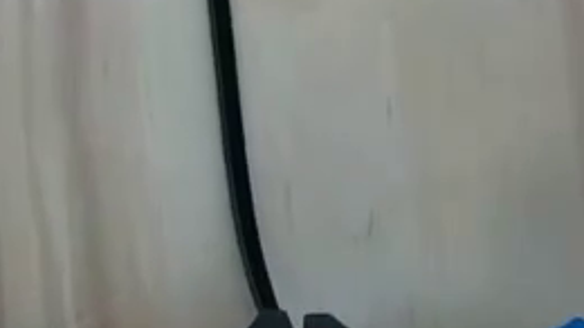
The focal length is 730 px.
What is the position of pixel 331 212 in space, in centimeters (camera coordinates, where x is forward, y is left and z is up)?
(13.0, -0.7, -0.9)

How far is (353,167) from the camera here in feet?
0.435

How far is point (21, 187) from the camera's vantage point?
0.122 metres

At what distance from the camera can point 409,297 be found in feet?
0.420

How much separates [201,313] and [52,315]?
0.082 ft

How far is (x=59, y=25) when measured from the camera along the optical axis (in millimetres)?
131

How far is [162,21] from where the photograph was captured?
134mm

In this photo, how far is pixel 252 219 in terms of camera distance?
12.6cm

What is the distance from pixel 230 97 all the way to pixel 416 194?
38mm

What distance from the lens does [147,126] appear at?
0.129m

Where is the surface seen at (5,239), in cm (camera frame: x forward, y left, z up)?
(12.0, 4.9, -1.3)

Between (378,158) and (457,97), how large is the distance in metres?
0.020

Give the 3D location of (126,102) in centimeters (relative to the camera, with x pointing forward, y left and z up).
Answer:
(12.9, 3.0, 1.1)

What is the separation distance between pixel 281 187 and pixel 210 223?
0.047ft

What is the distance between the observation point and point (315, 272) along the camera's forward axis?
4.98 inches

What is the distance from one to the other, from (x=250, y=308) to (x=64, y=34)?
0.195 feet

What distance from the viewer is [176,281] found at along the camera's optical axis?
122 millimetres
